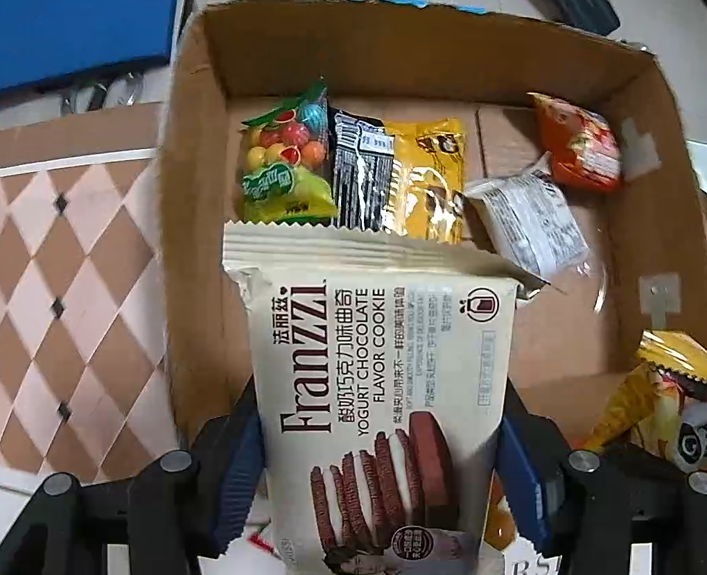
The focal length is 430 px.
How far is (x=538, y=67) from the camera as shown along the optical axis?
273 millimetres

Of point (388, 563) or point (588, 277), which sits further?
point (588, 277)

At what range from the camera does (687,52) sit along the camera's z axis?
1.302 m

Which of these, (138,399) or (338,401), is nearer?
(338,401)

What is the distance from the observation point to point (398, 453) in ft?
0.311

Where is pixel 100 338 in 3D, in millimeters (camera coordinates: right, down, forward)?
(-195, 41, 285)

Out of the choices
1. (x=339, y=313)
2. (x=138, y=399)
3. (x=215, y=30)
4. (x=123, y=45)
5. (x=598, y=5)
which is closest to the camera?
(x=339, y=313)

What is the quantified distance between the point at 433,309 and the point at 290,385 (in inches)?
1.44

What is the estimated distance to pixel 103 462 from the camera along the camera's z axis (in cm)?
27.9

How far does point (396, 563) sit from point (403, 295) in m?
0.073

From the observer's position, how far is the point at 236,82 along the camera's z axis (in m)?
0.278

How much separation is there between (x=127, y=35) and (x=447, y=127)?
1.882ft

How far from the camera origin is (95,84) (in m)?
0.573

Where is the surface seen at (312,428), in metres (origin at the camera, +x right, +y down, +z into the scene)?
(-0.010, 0.033, 0.096)

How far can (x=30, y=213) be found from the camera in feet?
0.922

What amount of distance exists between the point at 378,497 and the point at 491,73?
304 mm

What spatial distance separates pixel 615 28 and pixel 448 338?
66.94 inches

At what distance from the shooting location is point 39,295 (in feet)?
0.917

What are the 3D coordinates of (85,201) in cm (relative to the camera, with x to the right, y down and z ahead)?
(-21.7, -6.6, 28.9)

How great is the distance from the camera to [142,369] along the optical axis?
289 millimetres

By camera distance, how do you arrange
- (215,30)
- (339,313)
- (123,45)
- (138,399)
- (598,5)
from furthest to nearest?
(598,5) > (123,45) > (138,399) > (215,30) > (339,313)

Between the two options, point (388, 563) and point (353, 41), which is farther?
point (353, 41)

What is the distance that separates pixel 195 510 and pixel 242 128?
0.944ft
